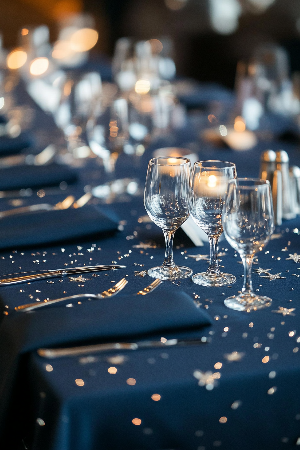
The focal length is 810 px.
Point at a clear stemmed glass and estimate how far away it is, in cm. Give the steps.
Position in the image: (248, 233)
Edge pixels: (247, 310), (249, 178)
Size in pixels = sqrt((249 - 247)**2 + (310 - 178)**2) = 132 px
Actual size ~ 16.8 cm
Distance = focal length * actual size / size in pixels = 810 * 16.8 / 132 = 103.1 cm
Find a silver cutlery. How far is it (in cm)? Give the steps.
Position in the image: (117, 347)
Edge pixels: (39, 354), (208, 340)
Size in pixels = sqrt((208 - 39)**2 + (354 - 340)**2) = 170 px
Actual size ~ 19.9 cm
Distance = focal length * actual size / size in pixels = 810 * 19.9 / 170 = 94.8 cm
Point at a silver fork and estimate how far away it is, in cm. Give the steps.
Position in the image: (77, 296)
Edge pixels: (15, 309), (127, 282)
Size in pixels = sqrt((127 - 15)**2 + (309 - 282)**2) = 115 px
Actual size ~ 15.3 cm
Distance = focal length * actual size / size in pixels = 810 * 15.3 / 115 = 107.8 cm
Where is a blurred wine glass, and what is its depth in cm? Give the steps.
Position in the image: (78, 109)
Edge pixels: (71, 152), (83, 75)
Size in pixels = sqrt((83 - 71)**2 + (152 - 75)**2) = 78 px
Actual size ~ 18.2 cm
Distance = focal length * actual size / size in pixels = 810 * 18.2 / 78 = 189.0 cm
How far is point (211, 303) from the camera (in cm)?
106.8
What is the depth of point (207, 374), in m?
0.90
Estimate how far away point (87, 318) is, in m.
0.98
